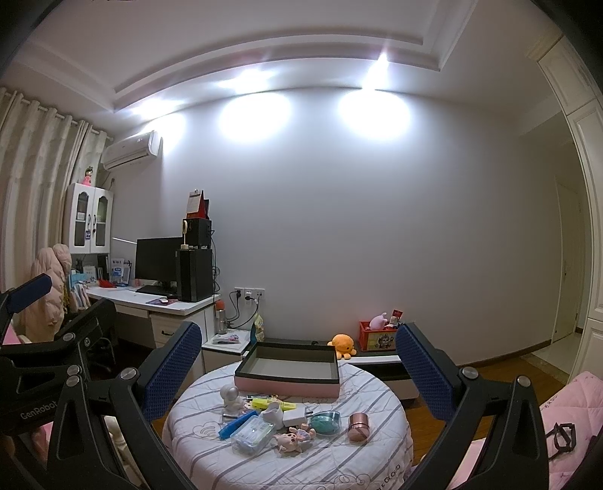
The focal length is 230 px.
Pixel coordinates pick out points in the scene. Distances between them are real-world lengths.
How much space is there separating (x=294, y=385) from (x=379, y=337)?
1.10m

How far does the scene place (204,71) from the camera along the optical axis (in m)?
1.36

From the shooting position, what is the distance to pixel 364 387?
0.56 metres

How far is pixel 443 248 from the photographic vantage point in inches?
63.23

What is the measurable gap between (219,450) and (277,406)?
0.17 meters

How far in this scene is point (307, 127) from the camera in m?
1.71

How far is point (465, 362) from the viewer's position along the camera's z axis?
1573mm

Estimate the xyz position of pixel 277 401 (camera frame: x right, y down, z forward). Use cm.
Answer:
(-4.5, 32.8, 46.0)

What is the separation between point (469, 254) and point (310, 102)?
189.3 cm

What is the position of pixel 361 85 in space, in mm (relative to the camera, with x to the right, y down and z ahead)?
(581, -1560, 1617)

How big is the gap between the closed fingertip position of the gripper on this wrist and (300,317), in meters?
1.66

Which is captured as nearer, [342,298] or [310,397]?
[310,397]

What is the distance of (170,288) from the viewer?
170.7 cm

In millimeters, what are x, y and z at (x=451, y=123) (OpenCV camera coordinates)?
(1456, -1276, 1552)

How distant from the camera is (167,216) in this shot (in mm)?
1858

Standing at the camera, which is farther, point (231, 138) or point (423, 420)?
point (231, 138)

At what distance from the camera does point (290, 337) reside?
1.74 meters

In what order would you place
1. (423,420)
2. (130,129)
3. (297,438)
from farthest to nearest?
(130,129)
(423,420)
(297,438)

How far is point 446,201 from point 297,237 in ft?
4.18

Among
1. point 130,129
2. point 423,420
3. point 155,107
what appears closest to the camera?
point 423,420

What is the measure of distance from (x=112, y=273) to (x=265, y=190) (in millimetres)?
1853

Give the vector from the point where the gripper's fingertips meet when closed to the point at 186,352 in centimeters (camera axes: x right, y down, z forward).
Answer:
(-5.2, 0.7, -3.7)

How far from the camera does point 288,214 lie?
173.0cm

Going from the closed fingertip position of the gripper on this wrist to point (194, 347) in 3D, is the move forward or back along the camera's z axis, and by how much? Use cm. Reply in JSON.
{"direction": "back", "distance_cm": 2.9}

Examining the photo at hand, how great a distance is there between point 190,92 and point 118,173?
4.081ft

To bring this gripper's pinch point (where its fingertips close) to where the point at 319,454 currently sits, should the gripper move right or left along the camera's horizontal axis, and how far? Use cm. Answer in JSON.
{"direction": "right", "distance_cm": 4.1}
